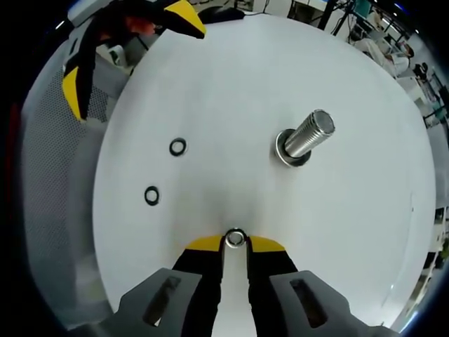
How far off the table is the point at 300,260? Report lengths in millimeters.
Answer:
0 mm
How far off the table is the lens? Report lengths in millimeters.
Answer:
133 mm
